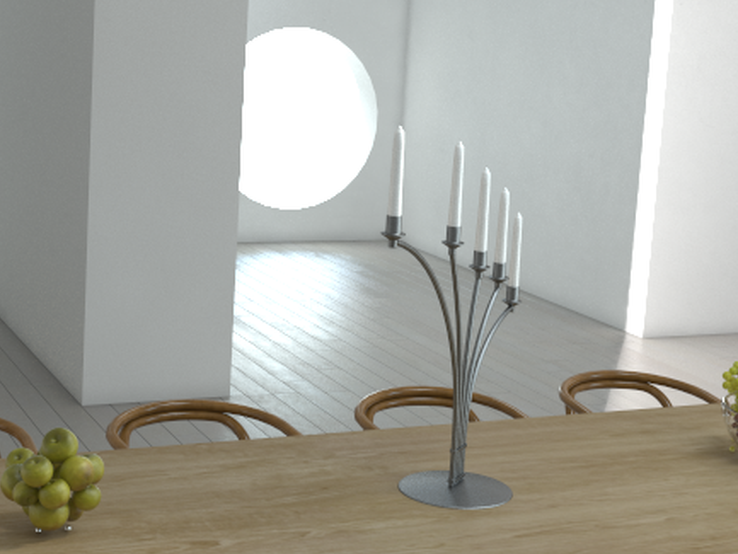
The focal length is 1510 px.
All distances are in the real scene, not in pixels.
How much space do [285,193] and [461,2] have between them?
380 cm

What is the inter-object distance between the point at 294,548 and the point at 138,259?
3882 millimetres

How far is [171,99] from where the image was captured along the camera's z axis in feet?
22.1

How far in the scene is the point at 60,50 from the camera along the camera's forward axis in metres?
7.06

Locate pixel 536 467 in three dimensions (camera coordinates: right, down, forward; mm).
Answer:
(408, 465, 3699)

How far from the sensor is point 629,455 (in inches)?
151

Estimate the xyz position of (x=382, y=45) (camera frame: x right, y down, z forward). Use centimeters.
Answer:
(10, -177, 1150)

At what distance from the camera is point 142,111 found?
6.68 m

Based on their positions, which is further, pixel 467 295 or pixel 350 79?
pixel 350 79

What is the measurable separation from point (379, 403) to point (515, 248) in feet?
3.51

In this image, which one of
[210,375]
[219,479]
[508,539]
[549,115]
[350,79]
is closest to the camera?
[508,539]

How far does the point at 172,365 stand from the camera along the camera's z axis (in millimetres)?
6981

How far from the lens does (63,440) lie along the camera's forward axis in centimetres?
304

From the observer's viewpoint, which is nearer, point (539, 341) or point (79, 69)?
point (79, 69)

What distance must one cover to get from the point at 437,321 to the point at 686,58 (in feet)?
6.93

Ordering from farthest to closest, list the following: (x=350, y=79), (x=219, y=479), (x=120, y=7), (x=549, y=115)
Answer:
(x=350, y=79), (x=549, y=115), (x=120, y=7), (x=219, y=479)

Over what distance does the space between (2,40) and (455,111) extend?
375 centimetres

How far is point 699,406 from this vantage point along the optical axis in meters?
4.36

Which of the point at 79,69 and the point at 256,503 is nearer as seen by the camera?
the point at 256,503

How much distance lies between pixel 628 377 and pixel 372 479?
1.70 m

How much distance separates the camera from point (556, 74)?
9666 mm

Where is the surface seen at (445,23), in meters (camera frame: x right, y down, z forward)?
(0.56, -1.86, 11.01)

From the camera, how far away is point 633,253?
896 cm
